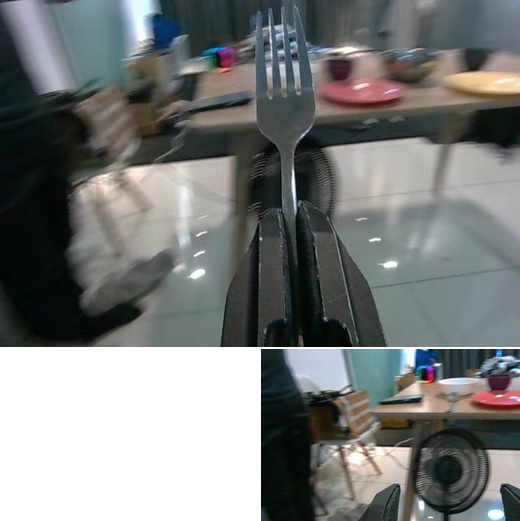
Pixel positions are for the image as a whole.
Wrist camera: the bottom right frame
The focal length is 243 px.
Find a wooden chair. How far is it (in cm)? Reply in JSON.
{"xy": [356, 415], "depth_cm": 136.5}
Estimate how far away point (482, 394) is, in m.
0.799
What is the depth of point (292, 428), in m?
0.858
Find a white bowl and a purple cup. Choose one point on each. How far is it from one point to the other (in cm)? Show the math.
White bowl: pixel (458, 386), depth ≈ 83.4 cm
Purple cup: pixel (499, 382), depth ≈ 83.2 cm
Difference across the image ≈ 13.9 cm
Depth difference = 83.4 − 83.2 = 0.2 cm
Straight-line distance = √(difference across the image² + depth difference²) = √(13.9² + 0.2²) = 13.9 cm
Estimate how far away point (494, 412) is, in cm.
69.3
